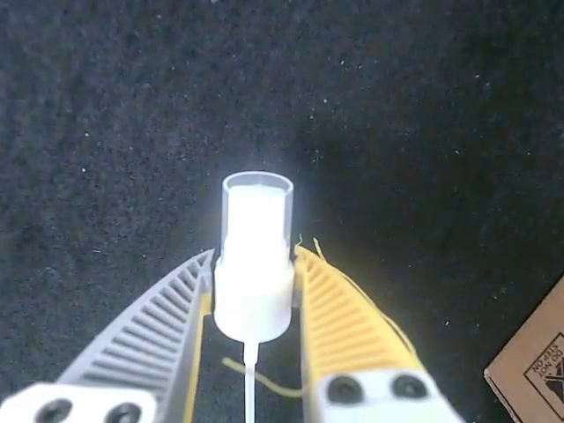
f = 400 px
Out of the spot at 300,230 and the spot at 245,214, closest to the camera is the spot at 245,214.
The distance from the camera to the spot at 101,70 is 127 millimetres.
Seen from the camera, the spot at 321,220 lies at a depth of 147 millimetres.
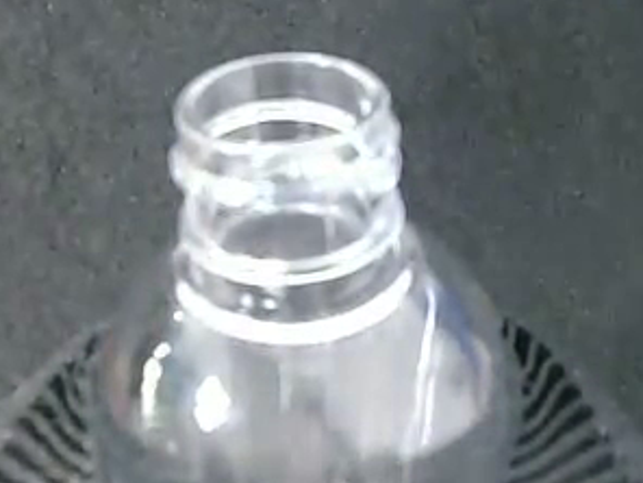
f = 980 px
The distance from the camera to the spot at 109,183 is 208 millimetres.
Seen from the camera, the spot at 511,223 lies at a depth of 196 millimetres.
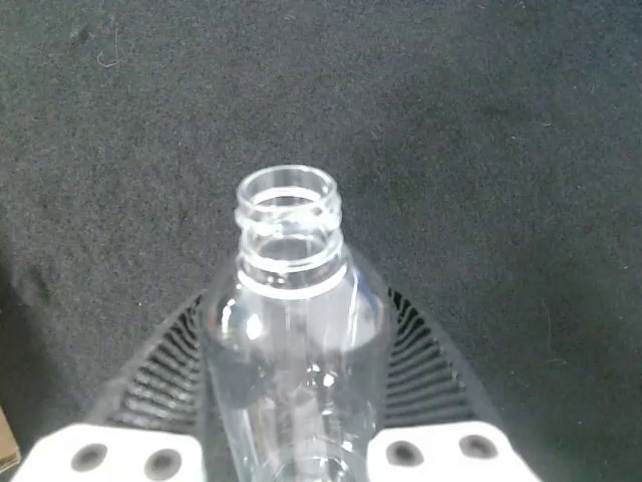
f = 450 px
The distance from the camera to the spot at 249,54 is 214 millimetres.
Seen from the camera, the spot at 484,260 lies at a depth of 191 millimetres.
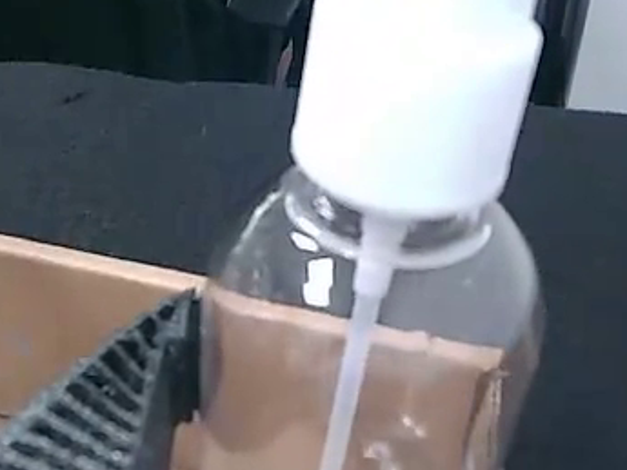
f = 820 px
The distance from the camera to the spot at 593,340 is 201 millimetres.
Seen from the camera, the spot at 531,142 lies at a depth of 261 millimetres.
